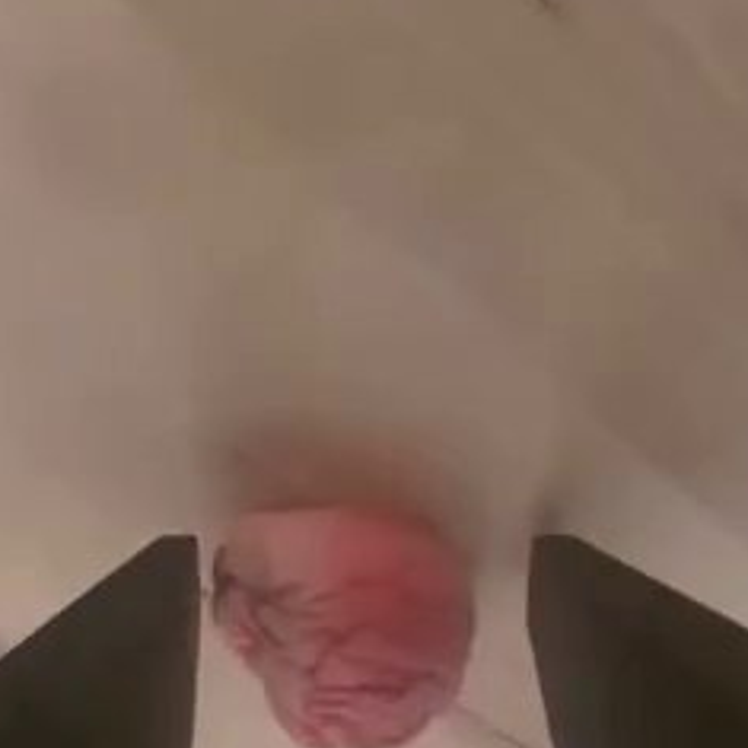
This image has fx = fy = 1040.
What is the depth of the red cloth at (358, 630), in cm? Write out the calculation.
True size ≈ 2.6 cm
Opposite edges: (221, 630), (472, 630)
Apparent size = 472 − 221 = 251 px
Depth = focal length × true size / apparent size = 1040 × 2.6 / 251 = 10.8 cm
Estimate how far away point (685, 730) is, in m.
0.075
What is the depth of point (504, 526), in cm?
10.8
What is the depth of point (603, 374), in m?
0.094
